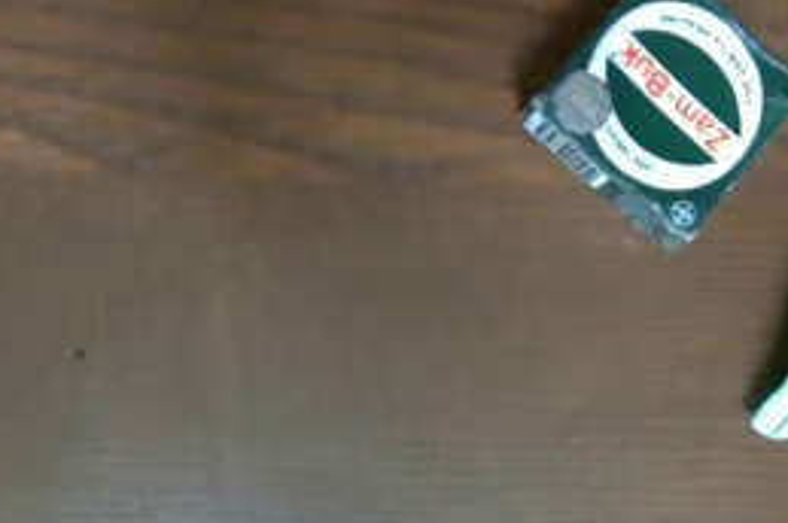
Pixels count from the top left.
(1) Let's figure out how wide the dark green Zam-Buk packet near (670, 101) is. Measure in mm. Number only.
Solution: 62
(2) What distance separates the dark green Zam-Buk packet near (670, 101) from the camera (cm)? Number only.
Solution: 29.7
